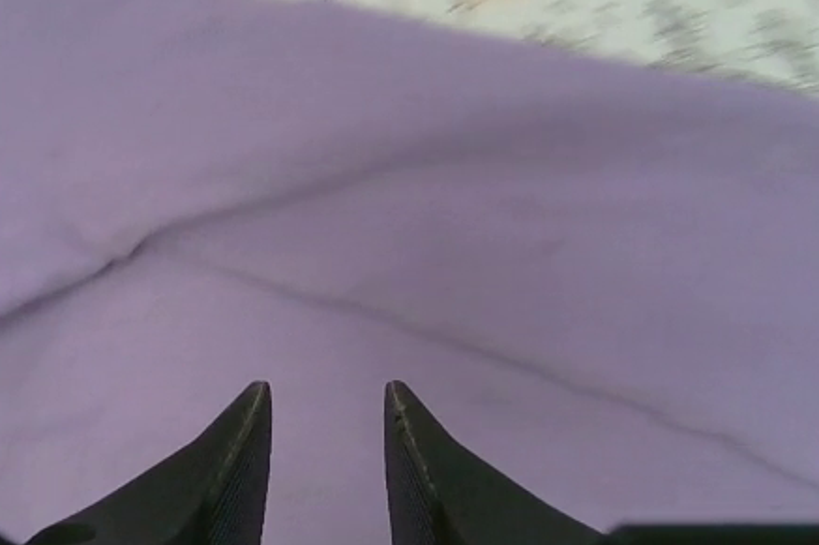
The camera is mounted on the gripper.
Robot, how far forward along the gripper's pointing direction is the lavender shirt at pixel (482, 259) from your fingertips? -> 92 millimeters
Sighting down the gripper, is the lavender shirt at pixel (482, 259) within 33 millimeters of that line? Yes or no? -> no
